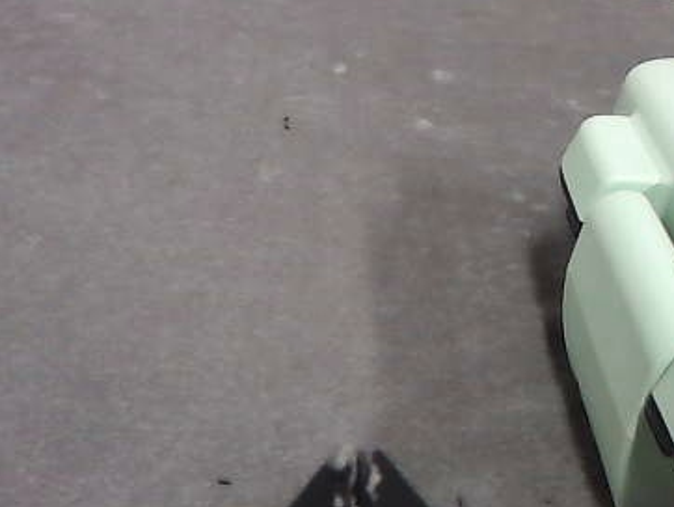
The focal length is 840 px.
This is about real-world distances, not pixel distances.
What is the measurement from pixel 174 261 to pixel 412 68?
247 millimetres

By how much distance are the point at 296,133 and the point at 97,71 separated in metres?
0.13

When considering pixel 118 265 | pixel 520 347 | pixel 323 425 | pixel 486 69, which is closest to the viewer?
pixel 323 425

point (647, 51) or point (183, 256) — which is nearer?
point (183, 256)

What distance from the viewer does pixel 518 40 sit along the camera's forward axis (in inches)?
22.87

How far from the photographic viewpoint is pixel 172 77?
0.50 metres

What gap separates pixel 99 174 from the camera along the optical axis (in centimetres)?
40.2

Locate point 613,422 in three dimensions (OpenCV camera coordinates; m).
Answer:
(0.081, 0.049, 0.245)

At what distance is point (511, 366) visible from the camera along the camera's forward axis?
0.31 m

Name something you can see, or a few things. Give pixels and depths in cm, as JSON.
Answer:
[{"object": "worktop", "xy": [120, 241], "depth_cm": 35.8}]

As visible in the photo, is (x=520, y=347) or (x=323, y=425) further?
(x=520, y=347)

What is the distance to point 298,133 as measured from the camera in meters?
0.45

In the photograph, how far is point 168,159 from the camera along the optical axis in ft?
1.37

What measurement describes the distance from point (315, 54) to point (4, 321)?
29.3cm

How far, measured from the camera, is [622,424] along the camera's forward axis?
0.23m

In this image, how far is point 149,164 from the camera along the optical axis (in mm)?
412

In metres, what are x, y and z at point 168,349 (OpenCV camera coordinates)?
(-0.061, 0.035, 0.305)

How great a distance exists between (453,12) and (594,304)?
0.41 m
